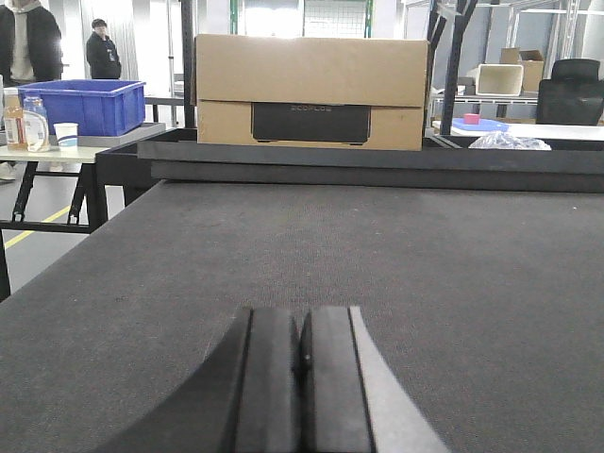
- The large cardboard box seen at [311, 90] vs the blue bin seen at [80, 105]: is the first one nearer the camera? Reply YES or NO.
- YES
- If I'm looking through this camera, how far away is the cup seen at [66, 135] in centimetres?
- 142.2 cm
- What is the true 3D distance from the cup seen at [66, 135] to the surface at [380, 392] in centimetres?
- 152.9 cm
- Could you figure out which of the surface at [542, 299] and the surface at [38, 137] is farther away?
- the surface at [38, 137]
- distance from camera to the surface at [298, 130] in centimetres?
- 94.0 cm
